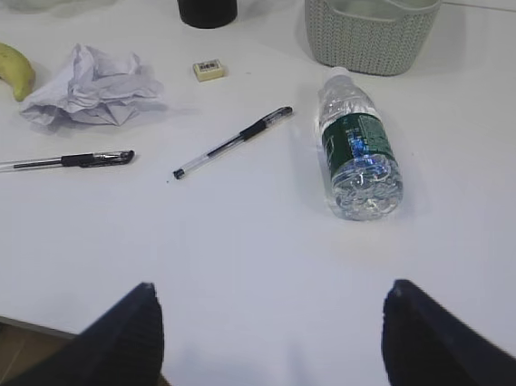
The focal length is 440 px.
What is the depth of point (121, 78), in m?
0.49
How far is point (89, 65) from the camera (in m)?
0.45
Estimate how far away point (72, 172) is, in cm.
42.8
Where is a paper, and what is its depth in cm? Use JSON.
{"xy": [98, 88], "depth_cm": 42.4}
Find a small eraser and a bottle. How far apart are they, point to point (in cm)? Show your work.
Small eraser: pixel (211, 70), depth ~ 51.9 cm
Bottle: pixel (366, 178), depth ~ 35.7 cm
Gap across the image ~ 20.0 cm
Depth gap = 51.9 - 35.7 = 16.2 cm
Total distance = sqrt(gap across the image**2 + depth gap**2) = sqrt(20.0**2 + 16.2**2) = 25.7 cm
